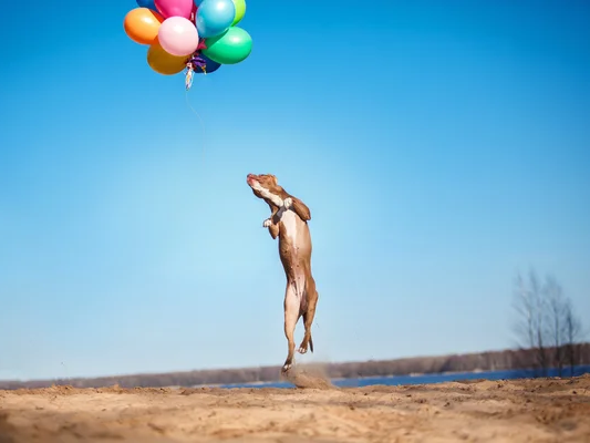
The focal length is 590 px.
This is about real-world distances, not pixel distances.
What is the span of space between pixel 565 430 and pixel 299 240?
5304mm

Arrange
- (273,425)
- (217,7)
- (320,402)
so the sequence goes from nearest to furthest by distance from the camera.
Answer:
(273,425), (320,402), (217,7)

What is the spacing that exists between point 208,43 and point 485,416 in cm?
671

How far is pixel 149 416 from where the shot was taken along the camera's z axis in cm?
484

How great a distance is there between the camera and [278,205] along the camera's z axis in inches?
383

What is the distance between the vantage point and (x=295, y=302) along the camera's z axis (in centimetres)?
945

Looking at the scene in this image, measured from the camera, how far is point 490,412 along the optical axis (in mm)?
5592

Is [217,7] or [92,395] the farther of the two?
[217,7]

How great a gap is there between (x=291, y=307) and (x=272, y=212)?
158 centimetres

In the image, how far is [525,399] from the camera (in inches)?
260

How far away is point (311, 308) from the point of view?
31.1ft

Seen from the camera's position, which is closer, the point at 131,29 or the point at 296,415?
the point at 296,415

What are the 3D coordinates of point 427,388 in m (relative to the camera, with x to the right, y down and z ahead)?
(1.89, 2.37, 8.50)

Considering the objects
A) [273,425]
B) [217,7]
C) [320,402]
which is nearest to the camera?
[273,425]

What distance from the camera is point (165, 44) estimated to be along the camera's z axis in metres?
8.67

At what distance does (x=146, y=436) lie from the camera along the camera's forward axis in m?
4.35

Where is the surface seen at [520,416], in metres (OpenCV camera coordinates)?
(2.00, 1.73, 5.31)

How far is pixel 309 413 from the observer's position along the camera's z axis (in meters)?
5.19

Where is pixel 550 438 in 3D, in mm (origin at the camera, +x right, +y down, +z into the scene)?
(2004, 1697, 4701)

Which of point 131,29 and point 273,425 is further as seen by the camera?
point 131,29

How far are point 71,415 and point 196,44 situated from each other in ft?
19.3

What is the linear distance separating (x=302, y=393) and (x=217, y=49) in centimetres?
535

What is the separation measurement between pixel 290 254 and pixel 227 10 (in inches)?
151
